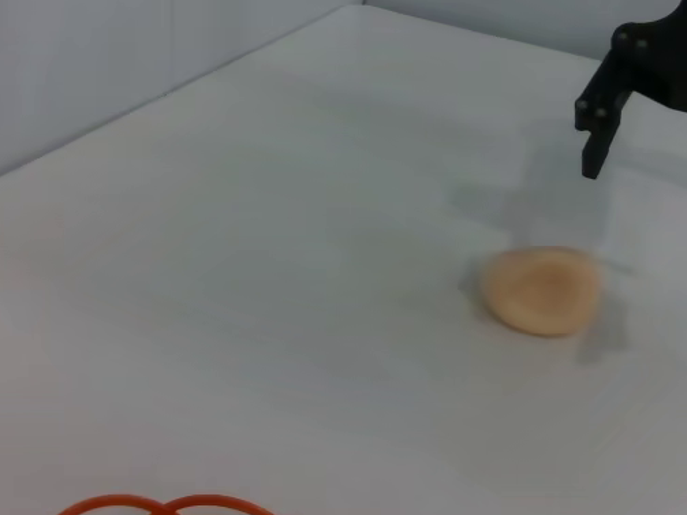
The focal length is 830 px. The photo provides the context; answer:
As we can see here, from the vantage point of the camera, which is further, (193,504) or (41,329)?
(41,329)

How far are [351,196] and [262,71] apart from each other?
0.702 ft

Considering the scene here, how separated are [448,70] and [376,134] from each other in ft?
0.587

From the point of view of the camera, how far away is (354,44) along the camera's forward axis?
0.800m

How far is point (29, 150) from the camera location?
1.674ft

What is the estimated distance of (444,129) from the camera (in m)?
0.652

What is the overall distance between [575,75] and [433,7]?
0.596ft

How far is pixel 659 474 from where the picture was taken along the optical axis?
14.48 inches

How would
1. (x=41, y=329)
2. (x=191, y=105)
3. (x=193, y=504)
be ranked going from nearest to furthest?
(x=193, y=504) < (x=41, y=329) < (x=191, y=105)

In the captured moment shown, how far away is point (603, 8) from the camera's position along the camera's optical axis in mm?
826

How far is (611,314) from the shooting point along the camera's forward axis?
0.469 metres

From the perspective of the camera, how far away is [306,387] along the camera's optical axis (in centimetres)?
38.0

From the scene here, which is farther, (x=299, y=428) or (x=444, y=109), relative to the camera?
(x=444, y=109)

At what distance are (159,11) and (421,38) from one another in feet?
1.085

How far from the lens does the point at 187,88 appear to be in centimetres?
64.8

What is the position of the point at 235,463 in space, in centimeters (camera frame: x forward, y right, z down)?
(33.4, -4.4, 8.4)

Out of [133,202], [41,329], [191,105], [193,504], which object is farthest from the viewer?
[191,105]

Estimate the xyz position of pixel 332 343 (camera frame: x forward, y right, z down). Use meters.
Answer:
(0.408, -0.005, 0.042)

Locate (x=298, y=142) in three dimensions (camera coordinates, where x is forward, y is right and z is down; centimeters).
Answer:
(59.4, -3.2, -8.2)

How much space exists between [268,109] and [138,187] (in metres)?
0.160

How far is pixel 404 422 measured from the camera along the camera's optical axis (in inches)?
14.51

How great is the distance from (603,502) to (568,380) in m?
0.074

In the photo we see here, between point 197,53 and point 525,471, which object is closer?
point 525,471
